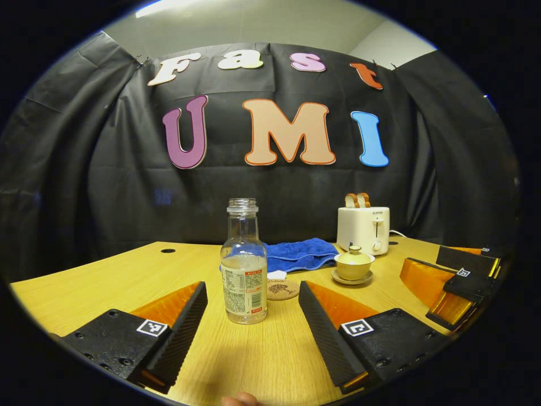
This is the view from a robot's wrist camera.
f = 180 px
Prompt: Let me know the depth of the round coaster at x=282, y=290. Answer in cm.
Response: Estimated at 30 cm.

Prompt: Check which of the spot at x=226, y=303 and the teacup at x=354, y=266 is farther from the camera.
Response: It would be the teacup at x=354, y=266.

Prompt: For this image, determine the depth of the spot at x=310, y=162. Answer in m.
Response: I'd say 0.66 m.

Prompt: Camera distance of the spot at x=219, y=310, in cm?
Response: About 23 cm from the camera.

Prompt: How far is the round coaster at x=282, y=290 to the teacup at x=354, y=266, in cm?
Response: Roughly 14 cm in a straight line.

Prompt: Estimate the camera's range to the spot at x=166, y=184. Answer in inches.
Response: About 26 in.

